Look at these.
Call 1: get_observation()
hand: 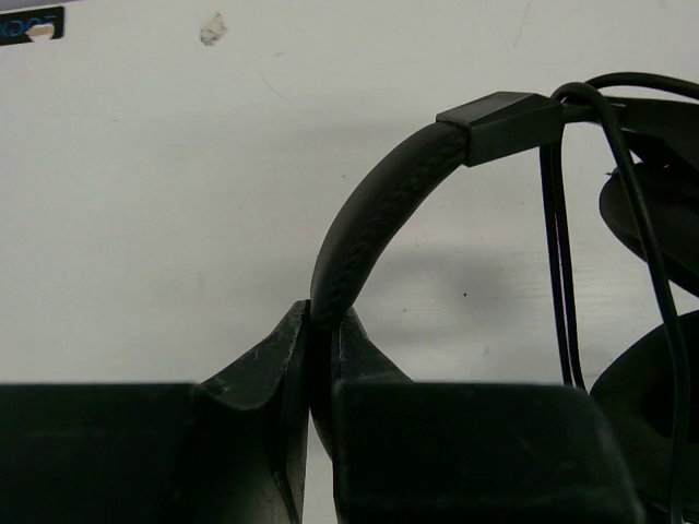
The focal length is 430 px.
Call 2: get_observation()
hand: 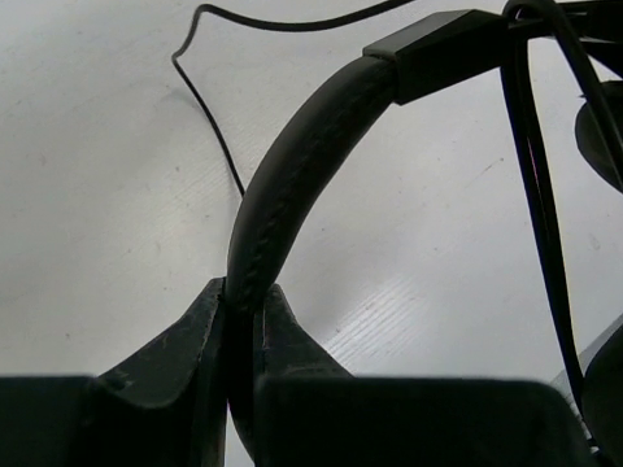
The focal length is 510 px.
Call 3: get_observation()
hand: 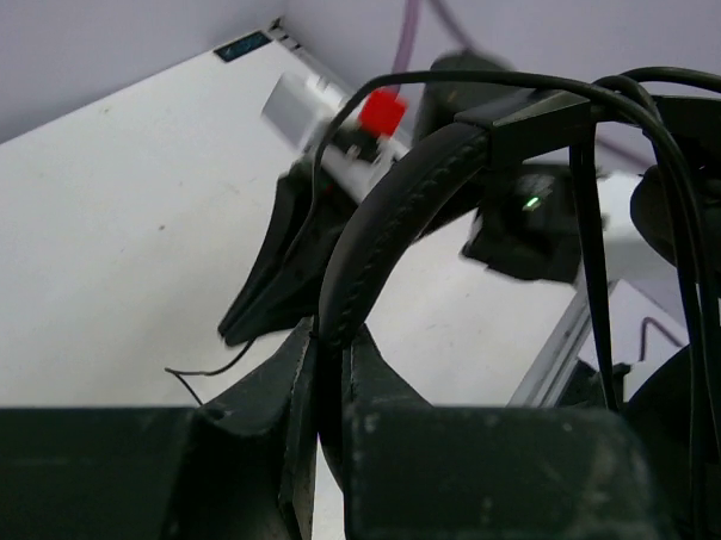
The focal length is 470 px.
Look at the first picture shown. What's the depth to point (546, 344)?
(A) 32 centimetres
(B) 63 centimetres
(A) 32 centimetres
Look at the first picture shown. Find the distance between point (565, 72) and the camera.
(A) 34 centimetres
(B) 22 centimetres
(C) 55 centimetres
(A) 34 centimetres
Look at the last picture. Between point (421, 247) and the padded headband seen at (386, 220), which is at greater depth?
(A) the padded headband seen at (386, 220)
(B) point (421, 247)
(B) point (421, 247)
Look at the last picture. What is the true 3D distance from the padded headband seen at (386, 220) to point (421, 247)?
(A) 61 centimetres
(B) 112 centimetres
(A) 61 centimetres
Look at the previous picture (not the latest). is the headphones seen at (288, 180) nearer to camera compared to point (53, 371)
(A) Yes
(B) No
(A) Yes
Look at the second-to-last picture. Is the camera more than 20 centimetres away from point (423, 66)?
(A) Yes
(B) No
(B) No
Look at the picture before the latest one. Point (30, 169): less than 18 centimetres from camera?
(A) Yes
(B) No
(B) No
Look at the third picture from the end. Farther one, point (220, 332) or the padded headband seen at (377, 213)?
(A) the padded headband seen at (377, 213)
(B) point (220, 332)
(B) point (220, 332)
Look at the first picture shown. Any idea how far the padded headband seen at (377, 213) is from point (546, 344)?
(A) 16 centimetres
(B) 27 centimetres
(B) 27 centimetres
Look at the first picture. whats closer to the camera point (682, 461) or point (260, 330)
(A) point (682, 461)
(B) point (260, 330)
(A) point (682, 461)
